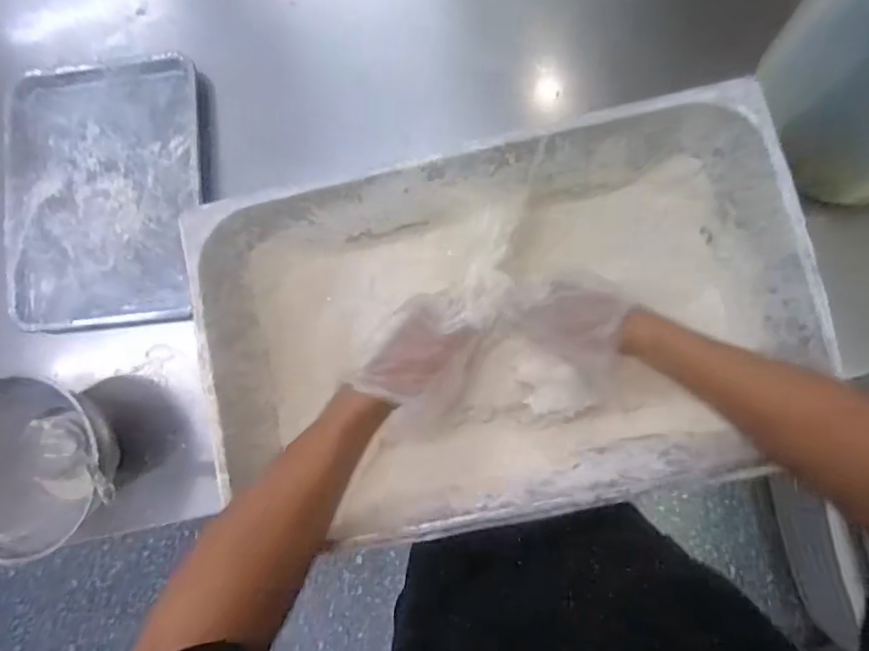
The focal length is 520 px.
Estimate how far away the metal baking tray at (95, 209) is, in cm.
61.4
